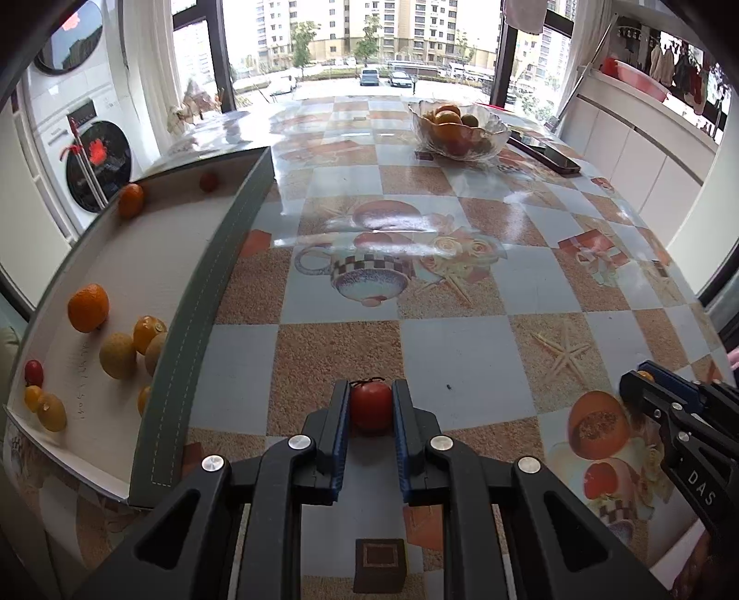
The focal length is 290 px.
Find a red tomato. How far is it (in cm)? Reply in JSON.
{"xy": [371, 406], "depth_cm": 11.1}
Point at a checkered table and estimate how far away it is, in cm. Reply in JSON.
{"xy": [462, 351], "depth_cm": 14.2}
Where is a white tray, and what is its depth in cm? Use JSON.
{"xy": [153, 259], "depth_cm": 18.3}
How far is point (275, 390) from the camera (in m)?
0.129
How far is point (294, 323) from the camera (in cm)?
15.1
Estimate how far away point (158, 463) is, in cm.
8.2
